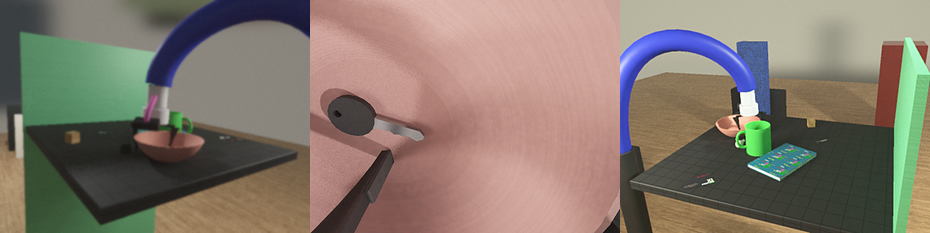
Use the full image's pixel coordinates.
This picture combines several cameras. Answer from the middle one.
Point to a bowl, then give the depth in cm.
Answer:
(476, 110), 8.8 cm

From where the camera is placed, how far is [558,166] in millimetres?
68

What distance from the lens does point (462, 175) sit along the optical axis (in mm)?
112

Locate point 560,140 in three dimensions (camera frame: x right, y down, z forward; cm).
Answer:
(3.3, 0.8, 6.3)

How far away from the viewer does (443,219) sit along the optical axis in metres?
0.118

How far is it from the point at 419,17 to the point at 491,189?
0.090 metres

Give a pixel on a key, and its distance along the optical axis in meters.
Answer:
[365,118], 0.091 meters

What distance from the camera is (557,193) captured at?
2.86 inches

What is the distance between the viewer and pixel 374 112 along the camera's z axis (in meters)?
0.092

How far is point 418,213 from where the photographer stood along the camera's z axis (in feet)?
0.401

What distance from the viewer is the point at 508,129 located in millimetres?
82

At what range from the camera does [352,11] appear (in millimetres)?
64

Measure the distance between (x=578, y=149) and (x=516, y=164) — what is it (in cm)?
3.4

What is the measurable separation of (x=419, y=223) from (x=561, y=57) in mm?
127

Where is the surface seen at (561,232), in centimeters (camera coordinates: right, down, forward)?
(3.9, 4.7, 7.4)
